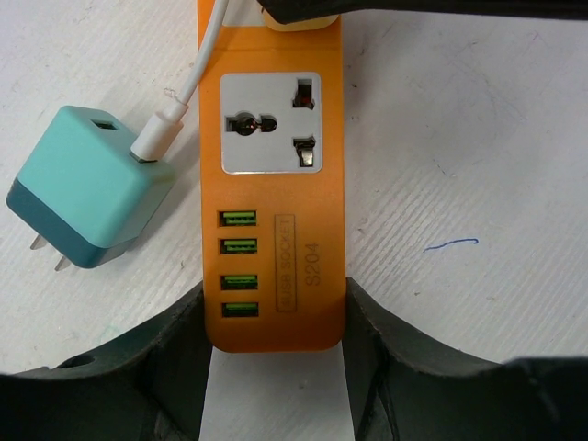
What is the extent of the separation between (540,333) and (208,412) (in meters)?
0.15

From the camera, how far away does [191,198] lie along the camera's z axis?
0.493ft

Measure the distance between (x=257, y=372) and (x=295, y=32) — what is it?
0.435ft

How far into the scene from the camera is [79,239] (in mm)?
123

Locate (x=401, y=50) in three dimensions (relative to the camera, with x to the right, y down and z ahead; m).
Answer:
(0.042, -0.072, 0.148)

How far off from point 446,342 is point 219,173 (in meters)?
0.12

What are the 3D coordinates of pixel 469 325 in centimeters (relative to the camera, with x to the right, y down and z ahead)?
(7.3, 4.4, 15.2)

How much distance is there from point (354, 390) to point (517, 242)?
0.313ft

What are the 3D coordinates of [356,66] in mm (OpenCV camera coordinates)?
(23, -65, 148)

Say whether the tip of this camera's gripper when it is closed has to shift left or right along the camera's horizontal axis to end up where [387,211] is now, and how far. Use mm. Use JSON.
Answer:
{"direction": "right", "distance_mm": 45}

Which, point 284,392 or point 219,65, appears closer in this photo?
point 219,65

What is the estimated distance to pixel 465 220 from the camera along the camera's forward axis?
151 millimetres

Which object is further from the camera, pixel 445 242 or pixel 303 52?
pixel 445 242

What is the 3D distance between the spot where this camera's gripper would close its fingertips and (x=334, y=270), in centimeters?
3.5

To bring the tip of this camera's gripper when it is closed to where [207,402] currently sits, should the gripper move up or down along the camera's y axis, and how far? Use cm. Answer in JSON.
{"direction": "down", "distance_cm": 5.3}

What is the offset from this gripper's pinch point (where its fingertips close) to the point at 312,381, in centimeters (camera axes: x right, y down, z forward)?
(1.4, 4.3, 0.5)

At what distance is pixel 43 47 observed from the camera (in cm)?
14.8

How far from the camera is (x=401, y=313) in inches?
5.99

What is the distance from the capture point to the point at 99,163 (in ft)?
0.39

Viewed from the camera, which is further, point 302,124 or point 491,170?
point 491,170

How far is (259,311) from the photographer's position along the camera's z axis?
120 mm

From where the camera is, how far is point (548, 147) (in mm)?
150

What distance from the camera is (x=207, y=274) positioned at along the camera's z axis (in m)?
0.12

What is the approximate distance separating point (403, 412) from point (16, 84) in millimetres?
186

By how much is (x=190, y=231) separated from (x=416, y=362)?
0.365ft
